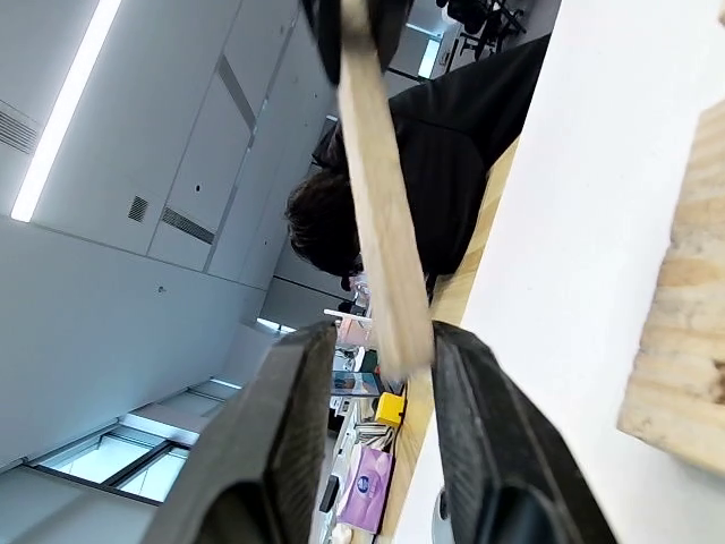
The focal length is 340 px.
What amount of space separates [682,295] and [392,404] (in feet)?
2.076

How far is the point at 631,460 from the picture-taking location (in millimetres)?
156

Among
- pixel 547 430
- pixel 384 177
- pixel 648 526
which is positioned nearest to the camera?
pixel 547 430

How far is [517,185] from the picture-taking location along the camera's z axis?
41.9 cm

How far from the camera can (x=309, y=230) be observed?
82.2 centimetres

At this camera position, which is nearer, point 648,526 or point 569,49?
point 648,526

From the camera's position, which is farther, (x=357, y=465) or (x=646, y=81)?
(x=357, y=465)

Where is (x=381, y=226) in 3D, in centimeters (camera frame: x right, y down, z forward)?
(0.3, -2.1, 9.9)

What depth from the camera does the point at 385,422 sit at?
2.293 feet

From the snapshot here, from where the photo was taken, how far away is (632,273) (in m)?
0.195

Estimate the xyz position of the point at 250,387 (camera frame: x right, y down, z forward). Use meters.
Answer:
(-0.023, 0.017, 0.064)

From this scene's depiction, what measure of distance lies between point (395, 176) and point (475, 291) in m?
0.356

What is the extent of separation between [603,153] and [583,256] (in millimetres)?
88

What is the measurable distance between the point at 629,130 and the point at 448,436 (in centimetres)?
27.5

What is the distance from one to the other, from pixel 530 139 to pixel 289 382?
0.467 meters

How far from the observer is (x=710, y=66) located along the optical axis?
0.599 ft

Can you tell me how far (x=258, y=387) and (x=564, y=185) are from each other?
1.084 feet

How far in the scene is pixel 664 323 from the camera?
0.133 m

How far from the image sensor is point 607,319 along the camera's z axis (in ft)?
0.665

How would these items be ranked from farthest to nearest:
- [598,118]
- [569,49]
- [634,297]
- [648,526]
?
[569,49] → [598,118] → [634,297] → [648,526]

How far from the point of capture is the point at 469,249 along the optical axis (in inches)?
24.97

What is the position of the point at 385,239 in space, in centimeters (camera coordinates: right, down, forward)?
(0.4, -1.7, 9.7)
